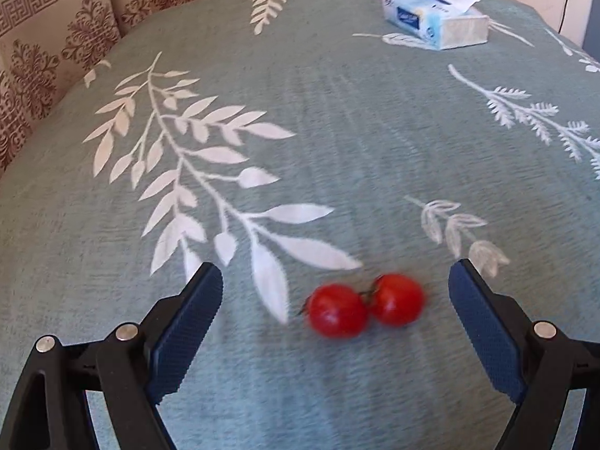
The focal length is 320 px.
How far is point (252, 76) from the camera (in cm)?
31.0
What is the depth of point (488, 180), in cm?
21.3
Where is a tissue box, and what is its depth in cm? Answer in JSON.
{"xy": [421, 13], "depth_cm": 34.6}
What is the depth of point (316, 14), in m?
0.422
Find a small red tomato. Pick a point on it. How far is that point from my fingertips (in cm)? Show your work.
Where the fingertips would meet: pixel (334, 261), depth ≈ 13.1 cm
Small red tomato: pixel (337, 311), depth ≈ 13.2 cm
Ahead = object depth − fingertip depth = 13.2 − 13.1 = 0.1 cm
Right of the fingertips ≈ 0.1 cm
Down from the fingertips ≈ 2.4 cm
Straight-line distance = √(ahead² + right² + down²) = √(0.1² + 0.1² + 2.4²) = 2.4 cm
